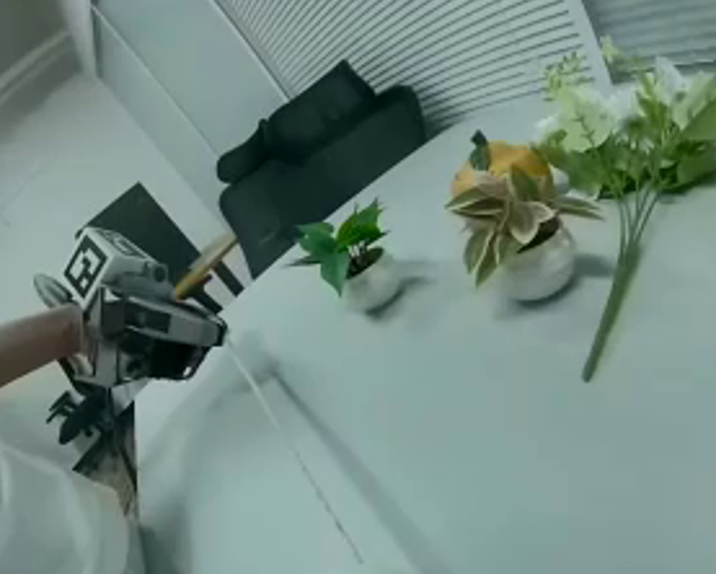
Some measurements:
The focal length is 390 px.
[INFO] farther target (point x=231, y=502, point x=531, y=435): point x=231, y=502
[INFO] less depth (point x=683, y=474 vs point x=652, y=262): point x=683, y=474
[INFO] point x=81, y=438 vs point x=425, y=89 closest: point x=425, y=89
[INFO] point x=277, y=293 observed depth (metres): 0.643
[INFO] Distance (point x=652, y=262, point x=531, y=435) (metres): 0.157
